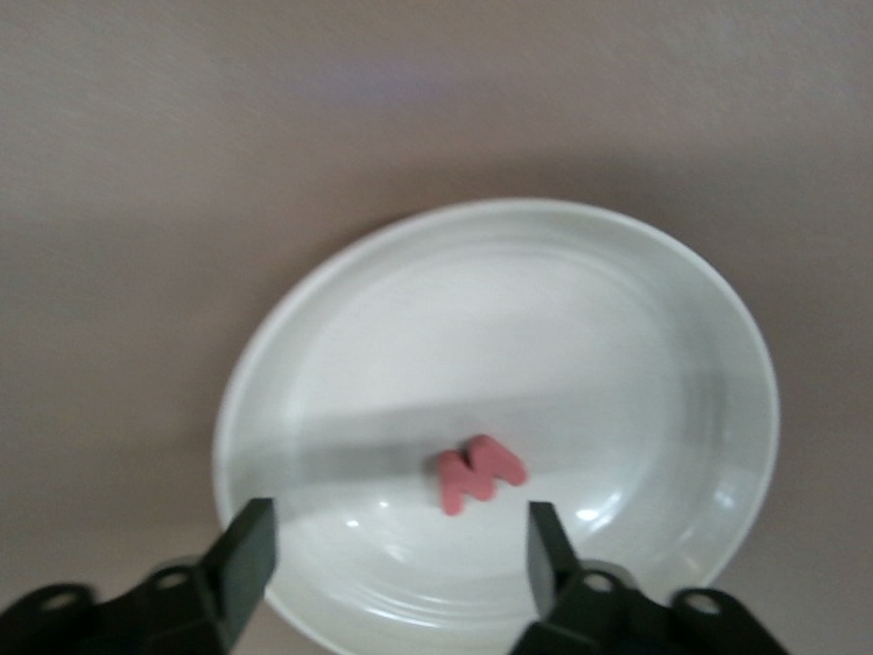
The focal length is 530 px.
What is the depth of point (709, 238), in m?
0.188
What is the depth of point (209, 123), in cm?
16.2
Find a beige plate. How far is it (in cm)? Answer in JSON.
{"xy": [341, 294], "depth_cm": 16.7}
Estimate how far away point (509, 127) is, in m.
0.171
